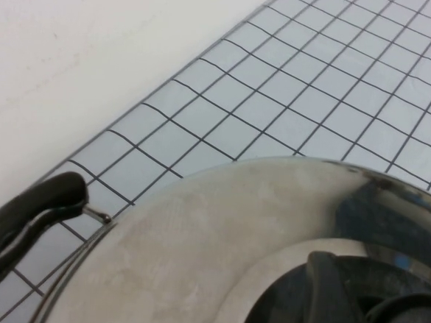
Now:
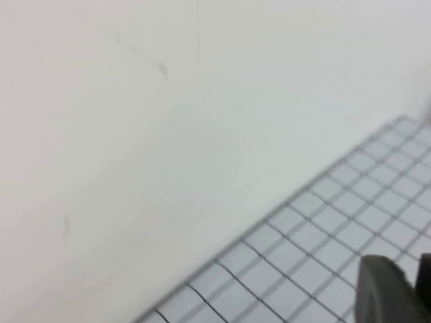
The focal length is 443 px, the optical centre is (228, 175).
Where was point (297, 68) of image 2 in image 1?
out of view
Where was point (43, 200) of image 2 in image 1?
out of view
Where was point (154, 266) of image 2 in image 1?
[16, 135]
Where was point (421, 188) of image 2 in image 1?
[357, 32]
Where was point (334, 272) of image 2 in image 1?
[262, 131]
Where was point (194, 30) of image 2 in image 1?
out of view
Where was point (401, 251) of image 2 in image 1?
[338, 101]
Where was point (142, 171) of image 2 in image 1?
out of view
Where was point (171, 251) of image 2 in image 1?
[40, 113]
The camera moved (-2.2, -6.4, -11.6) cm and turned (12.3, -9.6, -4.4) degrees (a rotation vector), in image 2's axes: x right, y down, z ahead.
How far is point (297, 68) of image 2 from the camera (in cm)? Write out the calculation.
In image 1: out of view, so can't triangulate
Depth ≈ 51.0 cm
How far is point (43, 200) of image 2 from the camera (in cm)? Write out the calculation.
In image 1: out of view, so can't triangulate
Depth ≈ 34.3 cm
